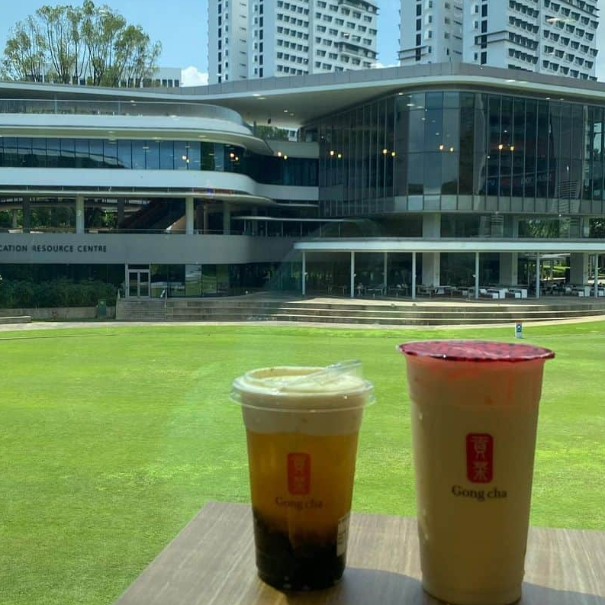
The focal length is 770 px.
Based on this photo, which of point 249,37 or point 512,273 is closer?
point 249,37

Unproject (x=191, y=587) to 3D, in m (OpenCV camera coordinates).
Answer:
(-0.10, 0.25, 0.69)

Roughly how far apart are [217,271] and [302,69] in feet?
36.8

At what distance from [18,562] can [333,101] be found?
1559cm

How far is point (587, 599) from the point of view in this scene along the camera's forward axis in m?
0.69

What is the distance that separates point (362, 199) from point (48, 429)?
1418 cm

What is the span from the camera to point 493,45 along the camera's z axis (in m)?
3.88

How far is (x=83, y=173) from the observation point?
1433cm

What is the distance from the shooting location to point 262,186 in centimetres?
1786

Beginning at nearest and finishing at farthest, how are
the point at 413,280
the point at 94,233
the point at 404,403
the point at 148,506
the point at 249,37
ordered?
1. the point at 404,403
2. the point at 148,506
3. the point at 249,37
4. the point at 413,280
5. the point at 94,233

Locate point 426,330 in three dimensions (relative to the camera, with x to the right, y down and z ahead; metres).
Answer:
(0.75, 0.17, 4.72)

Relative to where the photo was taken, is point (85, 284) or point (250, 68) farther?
point (85, 284)

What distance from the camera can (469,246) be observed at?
46.5 ft

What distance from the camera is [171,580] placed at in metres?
0.71

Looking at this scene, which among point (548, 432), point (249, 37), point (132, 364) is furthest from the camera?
point (132, 364)

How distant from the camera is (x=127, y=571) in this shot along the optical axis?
214 cm

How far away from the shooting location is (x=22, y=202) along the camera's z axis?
14664 mm

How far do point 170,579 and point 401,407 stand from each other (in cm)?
42

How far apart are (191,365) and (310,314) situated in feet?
12.0

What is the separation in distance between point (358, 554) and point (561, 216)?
16.1 meters

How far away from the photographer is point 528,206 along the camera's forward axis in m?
15.6

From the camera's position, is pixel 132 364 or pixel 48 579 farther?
pixel 132 364

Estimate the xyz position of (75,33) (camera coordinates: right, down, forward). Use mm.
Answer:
(-1569, -1855, 5230)
